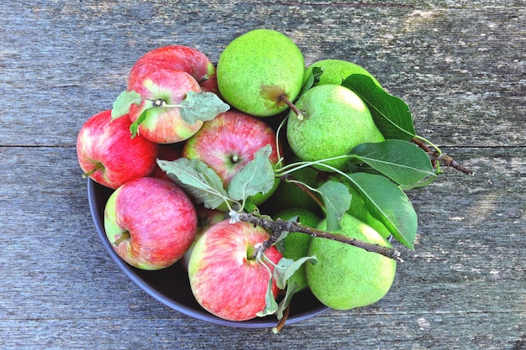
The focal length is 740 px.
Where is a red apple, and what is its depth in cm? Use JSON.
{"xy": [231, 270], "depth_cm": 55.0}
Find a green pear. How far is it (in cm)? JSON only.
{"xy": [329, 125], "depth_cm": 56.8}
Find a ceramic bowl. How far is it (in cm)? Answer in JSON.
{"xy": [178, 279], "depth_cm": 62.2}
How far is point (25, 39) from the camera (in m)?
0.710
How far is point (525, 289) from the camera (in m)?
0.720
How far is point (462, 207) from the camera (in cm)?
72.0
